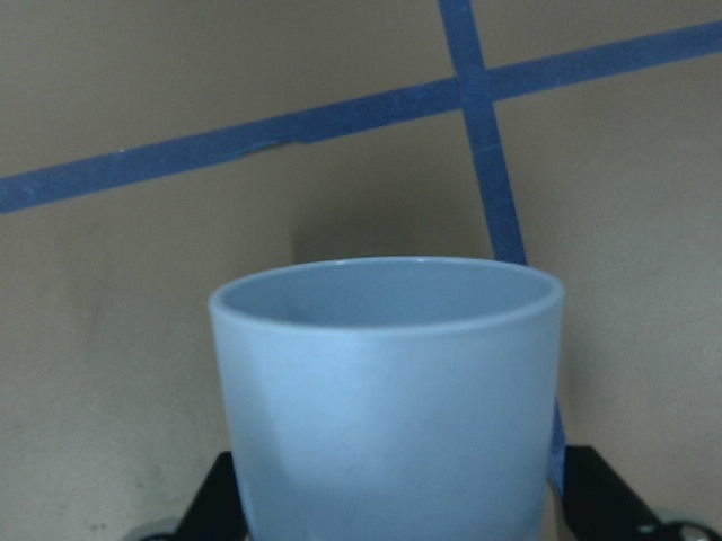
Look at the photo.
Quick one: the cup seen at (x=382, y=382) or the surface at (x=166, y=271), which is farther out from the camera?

The surface at (x=166, y=271).

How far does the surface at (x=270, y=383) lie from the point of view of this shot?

Somewhere near 11.0 cm.

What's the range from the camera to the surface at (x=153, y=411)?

Roughly 15.8 cm from the viewpoint.

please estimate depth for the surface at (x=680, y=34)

Its depth is about 16.6 cm.

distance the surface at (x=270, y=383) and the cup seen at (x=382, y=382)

2.7 cm

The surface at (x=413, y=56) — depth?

The surface at (x=413, y=56) sits about 15.7 cm away.

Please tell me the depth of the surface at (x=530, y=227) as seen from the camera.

Roughly 16.5 cm from the viewpoint.

